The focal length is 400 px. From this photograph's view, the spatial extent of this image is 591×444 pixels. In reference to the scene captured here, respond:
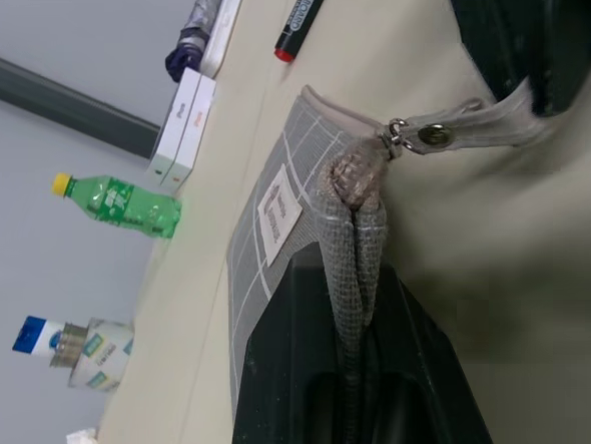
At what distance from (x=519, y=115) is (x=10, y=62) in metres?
1.010

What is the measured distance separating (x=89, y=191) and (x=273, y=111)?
11.26 inches

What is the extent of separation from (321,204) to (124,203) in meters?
0.473

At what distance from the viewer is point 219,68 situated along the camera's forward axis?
632 millimetres

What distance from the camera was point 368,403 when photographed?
0.060m

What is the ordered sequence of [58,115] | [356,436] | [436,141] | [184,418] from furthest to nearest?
1. [58,115]
2. [184,418]
3. [436,141]
4. [356,436]

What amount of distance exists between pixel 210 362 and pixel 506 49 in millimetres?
241

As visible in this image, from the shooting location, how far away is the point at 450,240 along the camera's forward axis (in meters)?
0.108

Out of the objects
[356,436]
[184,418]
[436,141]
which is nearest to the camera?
[356,436]

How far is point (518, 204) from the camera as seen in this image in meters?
0.093

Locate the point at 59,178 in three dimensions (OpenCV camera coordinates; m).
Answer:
(-0.286, -0.052, 0.474)

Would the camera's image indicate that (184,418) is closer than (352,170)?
No

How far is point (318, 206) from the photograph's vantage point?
0.211ft

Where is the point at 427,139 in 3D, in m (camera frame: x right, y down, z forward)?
(0.028, -0.017, 0.083)

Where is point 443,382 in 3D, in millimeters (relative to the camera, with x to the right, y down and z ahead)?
(22, 23, 57)

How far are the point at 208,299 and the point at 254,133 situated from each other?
147 millimetres

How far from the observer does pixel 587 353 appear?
0.074m

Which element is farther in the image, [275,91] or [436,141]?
[275,91]

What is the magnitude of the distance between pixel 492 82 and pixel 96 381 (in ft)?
1.841

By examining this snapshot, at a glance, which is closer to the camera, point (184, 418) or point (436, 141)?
point (436, 141)

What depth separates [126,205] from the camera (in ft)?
1.593

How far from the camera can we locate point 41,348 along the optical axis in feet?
1.576

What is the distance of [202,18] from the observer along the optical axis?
2.108ft
